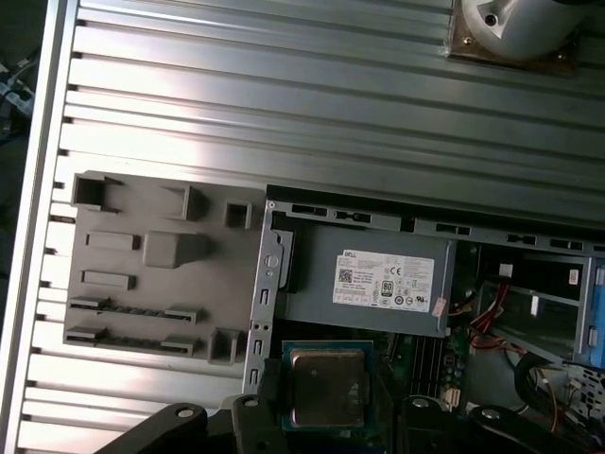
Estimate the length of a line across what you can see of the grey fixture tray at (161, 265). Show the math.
Real size ≈ 19.4 cm
Edge pixels: (149, 351), (170, 181)
Size in pixels = √((170 - 149)² + (351 - 181)²) = 171 px
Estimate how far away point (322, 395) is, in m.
0.151
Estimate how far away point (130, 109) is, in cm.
45.2
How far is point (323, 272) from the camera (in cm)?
29.4
